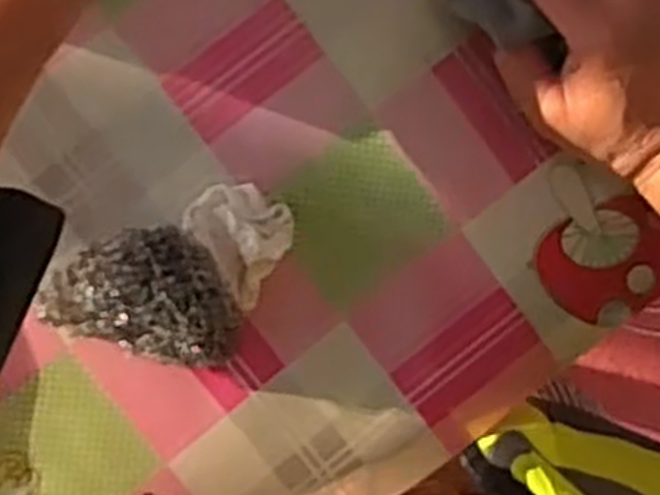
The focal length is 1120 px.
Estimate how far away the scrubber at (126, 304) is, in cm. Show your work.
Endpoints: (48, 271), (240, 327)
Physical size ≈ 8.6 cm
Size in the image = √((240 − 48)² + (327 − 271)²) = 200 px
Distance from the camera = focal length × physical size ÷ size in the image = 1120 × 8.6 ÷ 200 = 48.2 cm
